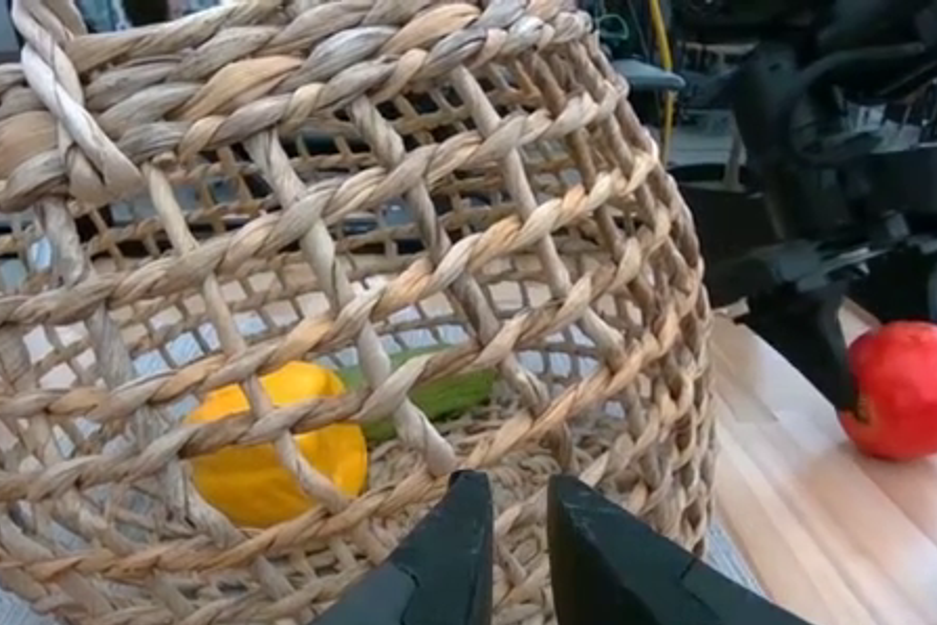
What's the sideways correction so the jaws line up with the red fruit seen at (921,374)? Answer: 23.9 cm to the right
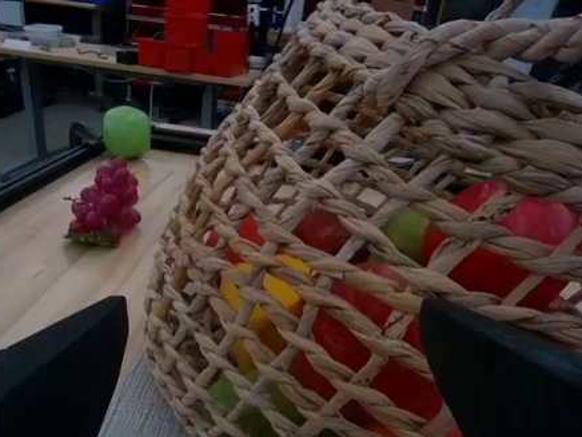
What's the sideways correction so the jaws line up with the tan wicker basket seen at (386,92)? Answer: 3.9 cm to the right
